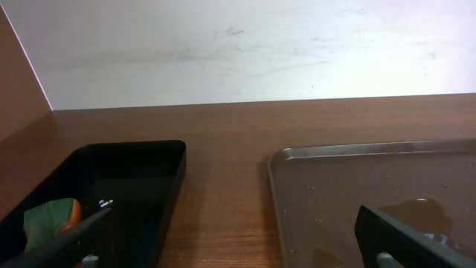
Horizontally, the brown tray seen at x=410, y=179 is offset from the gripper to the right.
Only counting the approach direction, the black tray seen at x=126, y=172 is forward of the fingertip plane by 26.1cm.
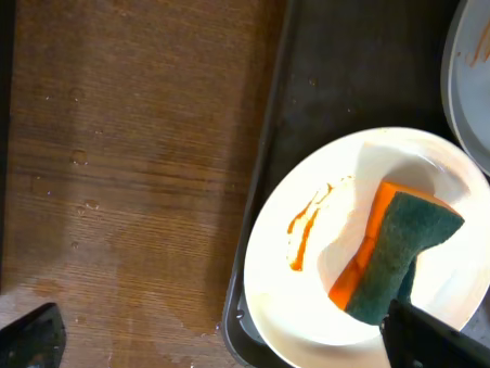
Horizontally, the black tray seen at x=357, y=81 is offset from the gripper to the right.
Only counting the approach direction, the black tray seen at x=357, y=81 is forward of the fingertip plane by 17.4cm.
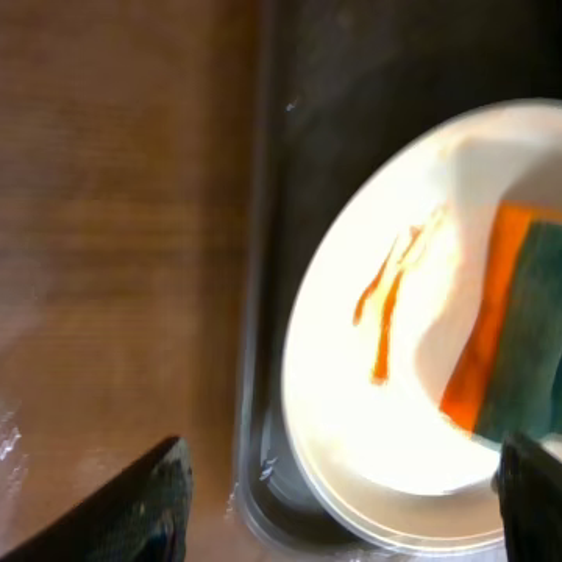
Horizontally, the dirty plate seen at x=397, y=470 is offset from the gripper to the right.
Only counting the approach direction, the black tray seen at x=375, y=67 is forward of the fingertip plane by 12.3cm.
